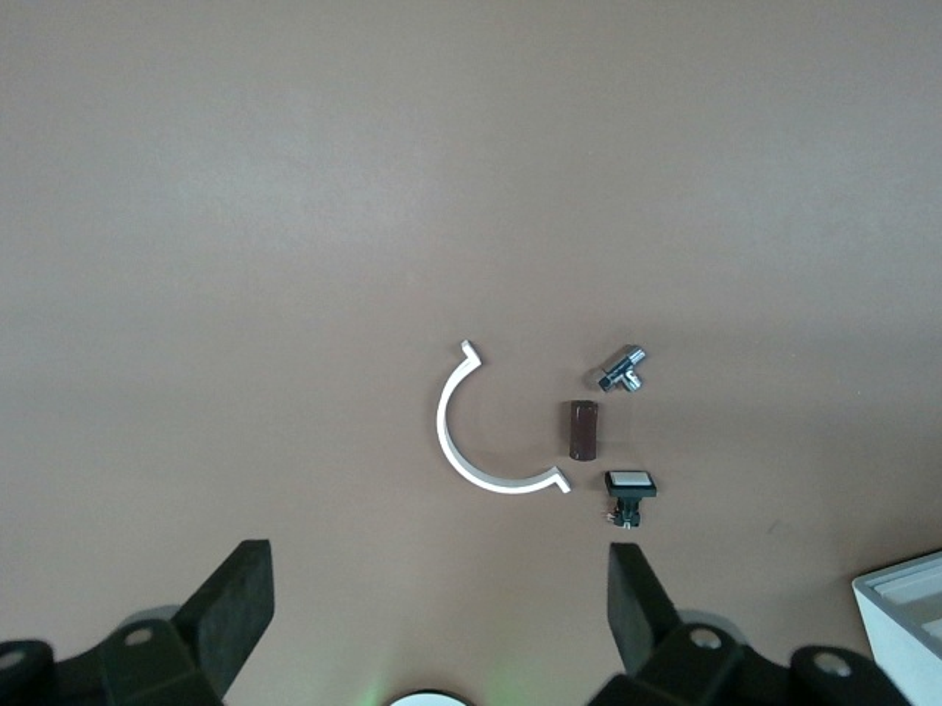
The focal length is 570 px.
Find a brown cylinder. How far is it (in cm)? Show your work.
Pixel: (583, 411)
Endpoints: (584, 400), (584, 461)
Size in the image = 461 - 400 = 61 px
Real size ≈ 6.5 cm
Distance = focal length * real size / size in the image = 570 * 6.5 / 61 = 60.7 cm
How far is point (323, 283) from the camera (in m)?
0.616
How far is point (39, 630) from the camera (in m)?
0.708
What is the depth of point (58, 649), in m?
0.712
